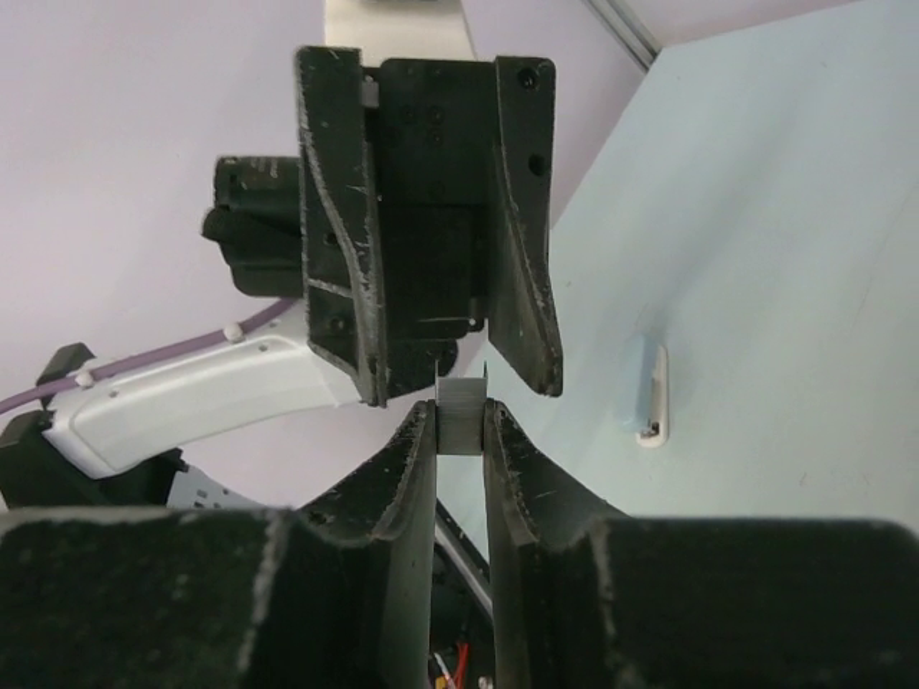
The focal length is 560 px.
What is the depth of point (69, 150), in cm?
58.5
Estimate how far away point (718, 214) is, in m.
0.578
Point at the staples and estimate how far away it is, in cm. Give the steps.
Position in the image: (463, 425)
Opposite edges: (460, 378), (460, 454)
Span in the image = 454 - 378 = 76 px
Actual span ≈ 2.0 cm
Distance from the camera = focal length × actual span / span in the image = 560 × 2.0 / 76 = 14.7 cm
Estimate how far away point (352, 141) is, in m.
0.172
